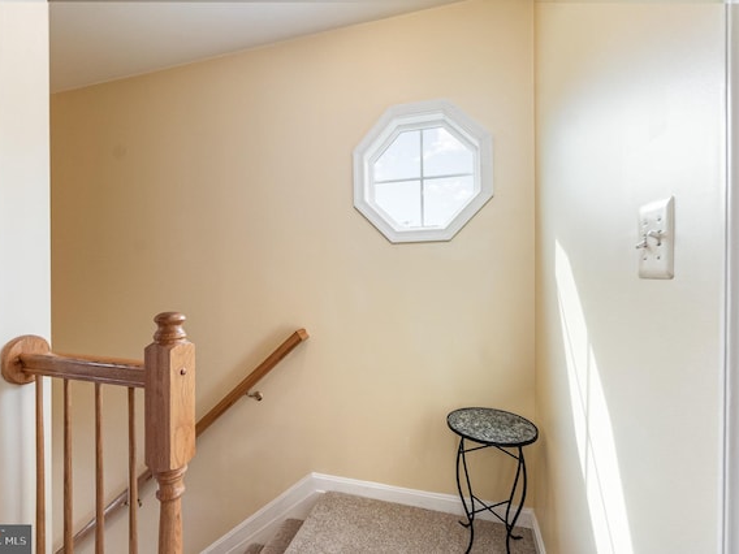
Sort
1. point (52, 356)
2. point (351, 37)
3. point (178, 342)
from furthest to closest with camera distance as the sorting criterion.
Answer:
point (351, 37), point (52, 356), point (178, 342)

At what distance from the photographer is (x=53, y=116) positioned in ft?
8.27

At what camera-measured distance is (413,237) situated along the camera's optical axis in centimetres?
181

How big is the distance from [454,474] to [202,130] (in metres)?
2.45

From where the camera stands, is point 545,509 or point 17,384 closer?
point 17,384

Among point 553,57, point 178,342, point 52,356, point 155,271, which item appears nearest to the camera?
point 178,342

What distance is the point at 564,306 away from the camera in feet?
3.88

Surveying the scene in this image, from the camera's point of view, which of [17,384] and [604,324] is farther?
[17,384]

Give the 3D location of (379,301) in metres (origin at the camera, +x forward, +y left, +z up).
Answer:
(1.86, -0.05, -0.13)

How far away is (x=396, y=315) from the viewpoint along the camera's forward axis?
184 centimetres

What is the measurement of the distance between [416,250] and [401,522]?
4.28ft

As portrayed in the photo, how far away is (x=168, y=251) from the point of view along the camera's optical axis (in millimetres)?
2262

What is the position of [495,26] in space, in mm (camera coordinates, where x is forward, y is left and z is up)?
(1715, -603, 1208)

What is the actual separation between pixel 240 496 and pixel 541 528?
160 cm

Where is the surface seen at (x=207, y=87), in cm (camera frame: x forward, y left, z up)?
(218, 102, 119)

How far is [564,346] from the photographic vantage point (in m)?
1.17

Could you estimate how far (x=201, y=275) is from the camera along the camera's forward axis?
2189 millimetres

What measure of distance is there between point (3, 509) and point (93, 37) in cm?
232

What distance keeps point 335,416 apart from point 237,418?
633 millimetres

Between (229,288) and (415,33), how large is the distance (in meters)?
1.75

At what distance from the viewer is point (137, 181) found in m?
2.33

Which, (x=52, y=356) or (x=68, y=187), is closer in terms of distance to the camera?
(x=52, y=356)

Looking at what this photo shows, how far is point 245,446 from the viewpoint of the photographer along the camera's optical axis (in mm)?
2049
